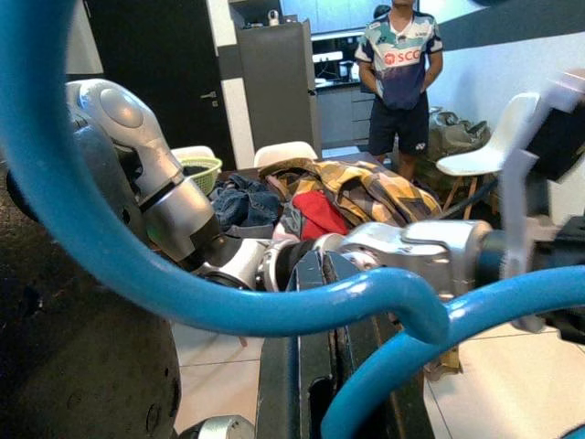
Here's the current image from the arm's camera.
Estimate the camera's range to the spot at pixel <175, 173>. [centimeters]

The camera is 33 centimeters from the spot at pixel <175, 173>.

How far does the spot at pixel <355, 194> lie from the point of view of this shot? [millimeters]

829 millimeters, roughly.

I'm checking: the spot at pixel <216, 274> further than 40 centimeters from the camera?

No

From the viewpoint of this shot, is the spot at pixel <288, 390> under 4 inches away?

Yes

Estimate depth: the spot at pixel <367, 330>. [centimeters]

7 centimeters.

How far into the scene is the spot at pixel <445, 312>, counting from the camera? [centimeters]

Estimated at 6 centimeters.

